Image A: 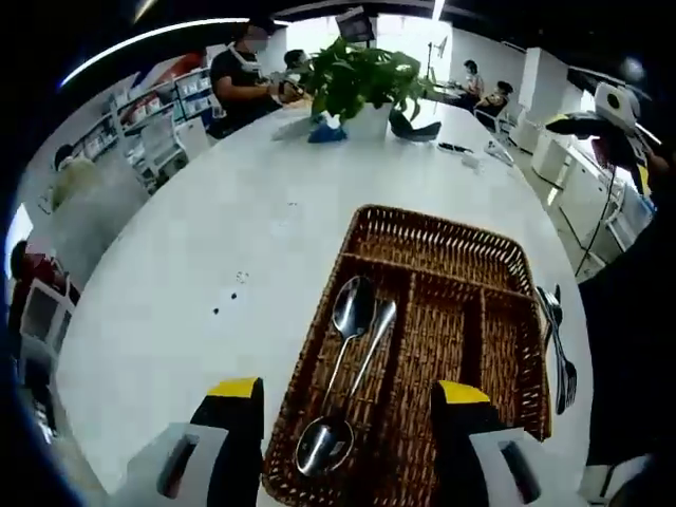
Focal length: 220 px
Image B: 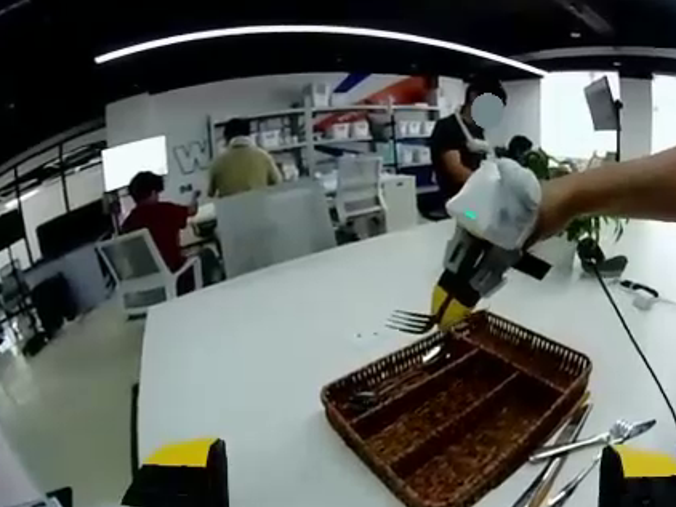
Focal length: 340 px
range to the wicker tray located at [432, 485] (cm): 31.7
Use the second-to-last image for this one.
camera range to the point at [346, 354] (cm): 22.5
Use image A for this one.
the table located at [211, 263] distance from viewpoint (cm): 31.9
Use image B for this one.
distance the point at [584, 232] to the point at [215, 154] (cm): 518.9
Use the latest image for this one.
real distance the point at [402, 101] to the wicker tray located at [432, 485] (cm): 618.1
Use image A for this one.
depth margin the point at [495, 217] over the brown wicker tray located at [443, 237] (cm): 7.0
